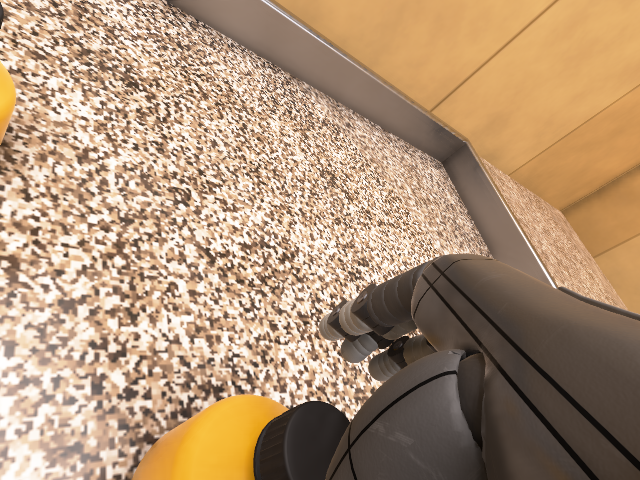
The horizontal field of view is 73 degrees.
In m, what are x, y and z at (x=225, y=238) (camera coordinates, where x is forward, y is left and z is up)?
(0.298, 0.066, 0.001)

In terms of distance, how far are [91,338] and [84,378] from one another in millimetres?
19

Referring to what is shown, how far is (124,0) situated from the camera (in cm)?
37.7

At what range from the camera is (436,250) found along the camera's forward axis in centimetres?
53.8

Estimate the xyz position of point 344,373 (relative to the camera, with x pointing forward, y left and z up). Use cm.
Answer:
(30.4, -1.7, -9.5)

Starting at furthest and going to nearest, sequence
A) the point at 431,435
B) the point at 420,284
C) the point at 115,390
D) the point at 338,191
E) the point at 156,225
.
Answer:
the point at 338,191 > the point at 156,225 > the point at 115,390 > the point at 420,284 > the point at 431,435

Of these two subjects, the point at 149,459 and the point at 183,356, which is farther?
the point at 183,356

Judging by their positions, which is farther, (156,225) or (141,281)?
(156,225)

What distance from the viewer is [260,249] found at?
0.316 m

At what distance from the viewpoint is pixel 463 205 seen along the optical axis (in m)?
0.723

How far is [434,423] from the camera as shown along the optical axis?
70mm

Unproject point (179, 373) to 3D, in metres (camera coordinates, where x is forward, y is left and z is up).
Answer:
(0.221, 0.072, -0.069)

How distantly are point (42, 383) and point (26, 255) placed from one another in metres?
0.062

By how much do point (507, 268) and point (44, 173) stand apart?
238mm

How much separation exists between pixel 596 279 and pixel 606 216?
0.403m

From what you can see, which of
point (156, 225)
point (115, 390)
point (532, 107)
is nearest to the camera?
point (115, 390)

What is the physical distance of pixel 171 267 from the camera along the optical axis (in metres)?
0.254

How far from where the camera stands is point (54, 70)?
27.8 centimetres

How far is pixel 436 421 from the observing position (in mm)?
70

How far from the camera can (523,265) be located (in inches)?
25.16

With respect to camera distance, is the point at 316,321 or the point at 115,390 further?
the point at 316,321

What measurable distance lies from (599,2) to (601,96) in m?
0.310
